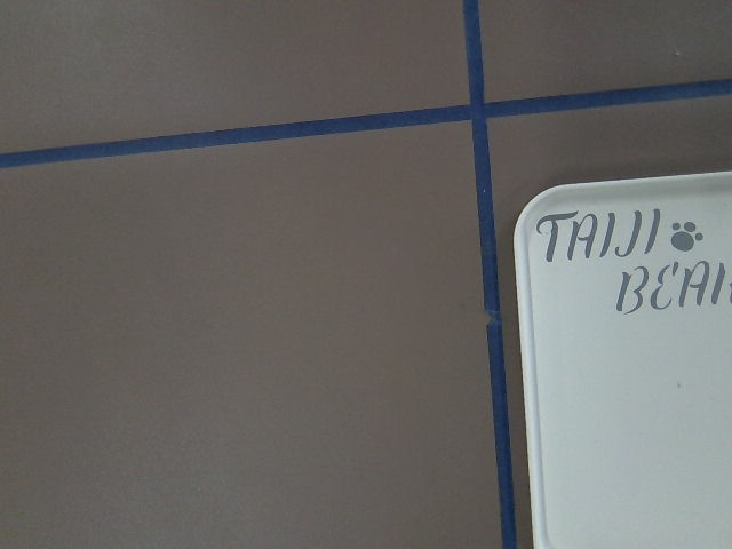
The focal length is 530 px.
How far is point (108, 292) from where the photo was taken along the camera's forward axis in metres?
0.379

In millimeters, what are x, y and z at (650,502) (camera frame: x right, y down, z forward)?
(189, 151, 352)

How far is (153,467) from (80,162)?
0.224 metres

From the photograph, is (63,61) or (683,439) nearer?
(683,439)

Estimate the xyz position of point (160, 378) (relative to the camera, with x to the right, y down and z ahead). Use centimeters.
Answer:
(-14.7, 7.2, 38.0)

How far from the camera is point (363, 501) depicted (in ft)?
1.223

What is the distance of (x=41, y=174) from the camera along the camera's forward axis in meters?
0.378

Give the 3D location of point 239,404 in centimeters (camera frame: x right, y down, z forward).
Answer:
(-8.9, 9.0, 37.6)

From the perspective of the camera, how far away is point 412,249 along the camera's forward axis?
1.180ft

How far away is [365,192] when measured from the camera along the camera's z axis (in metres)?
0.360

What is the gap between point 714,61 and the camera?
337 millimetres

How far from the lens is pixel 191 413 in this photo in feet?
1.244

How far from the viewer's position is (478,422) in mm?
363

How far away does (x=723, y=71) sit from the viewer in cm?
33.7

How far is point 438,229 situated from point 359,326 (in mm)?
85

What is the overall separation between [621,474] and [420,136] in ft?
0.860

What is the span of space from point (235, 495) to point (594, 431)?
25.3cm

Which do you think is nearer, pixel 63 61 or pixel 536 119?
pixel 536 119

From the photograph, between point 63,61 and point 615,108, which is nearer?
point 615,108

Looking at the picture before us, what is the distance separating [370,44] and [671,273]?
24.9cm

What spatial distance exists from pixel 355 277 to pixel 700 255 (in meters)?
0.225
